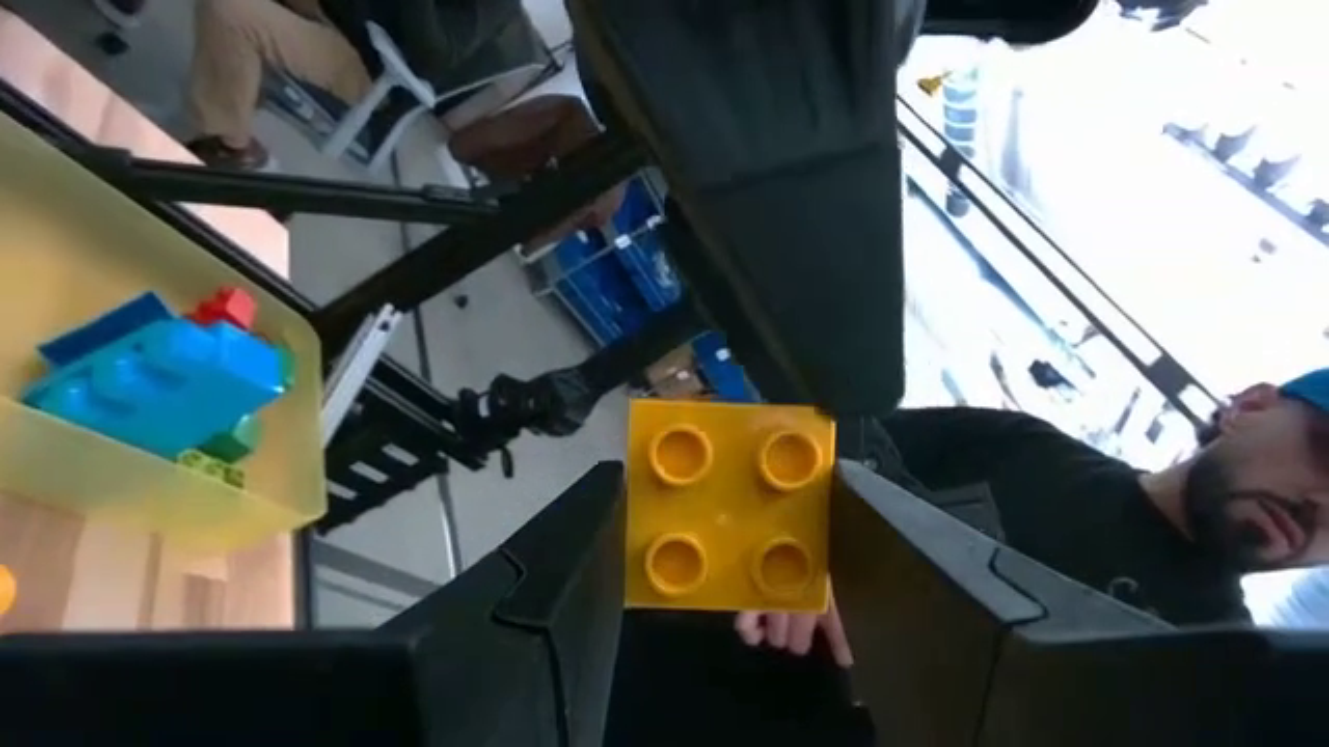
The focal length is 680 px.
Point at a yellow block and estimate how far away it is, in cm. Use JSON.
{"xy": [729, 509], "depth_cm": 10.4}
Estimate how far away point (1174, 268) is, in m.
2.447
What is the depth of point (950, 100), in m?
3.074
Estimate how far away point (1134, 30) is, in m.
2.416
